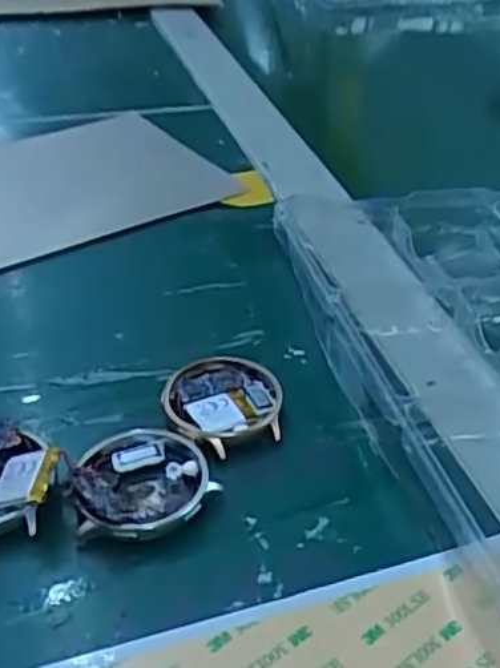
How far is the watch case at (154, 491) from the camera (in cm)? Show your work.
Opposite edges: (70, 487), (222, 487)
Actual span ≈ 5.1 cm
Apparent span = 222 − 70 = 152 px
Focal length ≈ 800 px
Depth = focal length × actual span / apparent span = 800 × 5.1 / 152 = 26.8 cm
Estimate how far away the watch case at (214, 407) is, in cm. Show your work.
Opposite edges: (160, 401), (283, 401)
Actual span ≈ 4.7 cm
Apparent span = 283 − 160 = 123 px
Depth = focal length × actual span / apparent span = 800 × 4.7 / 123 = 30.6 cm
